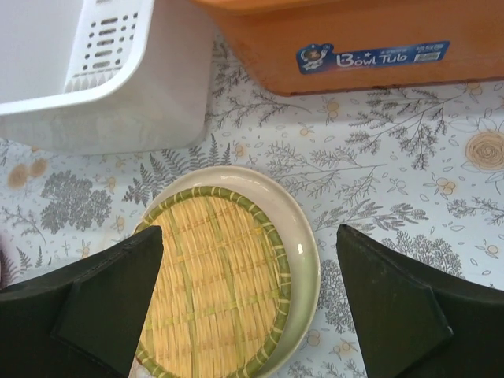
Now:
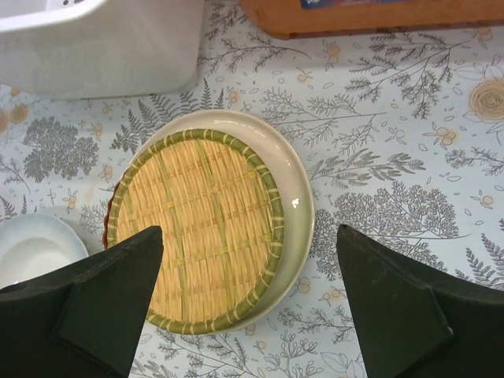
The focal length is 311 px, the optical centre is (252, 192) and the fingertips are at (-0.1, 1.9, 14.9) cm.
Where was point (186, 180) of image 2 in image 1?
[195, 235]
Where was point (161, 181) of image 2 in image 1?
[171, 236]
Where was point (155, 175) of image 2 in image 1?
[165, 230]
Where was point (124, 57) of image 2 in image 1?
[137, 121]
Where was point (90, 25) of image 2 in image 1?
[108, 101]
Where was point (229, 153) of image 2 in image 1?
[236, 210]
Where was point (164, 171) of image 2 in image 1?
[174, 226]
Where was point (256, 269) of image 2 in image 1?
[265, 326]
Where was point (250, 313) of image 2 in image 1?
[260, 370]
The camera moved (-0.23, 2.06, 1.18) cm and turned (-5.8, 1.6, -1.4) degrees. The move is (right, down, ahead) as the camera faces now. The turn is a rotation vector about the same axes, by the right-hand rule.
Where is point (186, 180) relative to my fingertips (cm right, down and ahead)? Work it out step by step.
Match in image 1: (195, 235)
Lens distortion: small
Corrected for the turn = (195, 235) rotated by (5.8, -1.6, 1.4) degrees = (186, 202)
Shift in y = 202 - 180 = 22 px
Pixels from centre = 202 - 192 = 10 px
Depth = (focal length * move down - pixels from centre * move ahead) / shift = (311 * 2.06 - 10 * 1.18) / 22 = (640.66 - 11.8) / 22 = 628.86 / 22 = 28.6 cm
Right of the camera = (x - centre x) * depth / focal length = (186 - 252) * 28.6 / 311 = -6.1 cm
Down from the camera = (y - centre y) * depth / focal length = (180 - 192) * 28.6 / 311 = -1.1 cm
Offset = (right, down, depth) - fingertips = (-6.1, -1.1, 28.6) - (-0.1, 1.9, 14.9) = (-6.0, -3.0, 13.7) cm
Would the fingertips close on that exact spot? no
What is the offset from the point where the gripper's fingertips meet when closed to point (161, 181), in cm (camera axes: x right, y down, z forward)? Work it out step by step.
Match in image 1: (171, 236)
Lens distortion: small
Corrected for the turn = (171, 236) rotated by (5.8, -1.6, 1.4) degrees = (162, 202)
Shift in y = 202 - 181 = 21 px
Pixels from centre = 202 - 192 = 10 px
Depth = (focal length * move down - pixels from centre * move ahead) / shift = (311 * 2.06 - 10 * 1.18) / 21 = (640.66 - 11.8) / 21 = 628.86 / 21 = 29.9 cm
Right of the camera = (x - centre x) * depth / focal length = (161 - 252) * 29.9 / 311 = -8.7 cm
Down from the camera = (y - centre y) * depth / focal length = (181 - 192) * 29.9 / 311 = -1.1 cm
Offset = (right, down, depth) - fingertips = (-8.7, -1.1, 29.9) - (-0.1, 1.9, 14.9) = (-8.6, -3.0, 15.0) cm
Would the fingertips close on that exact spot? no
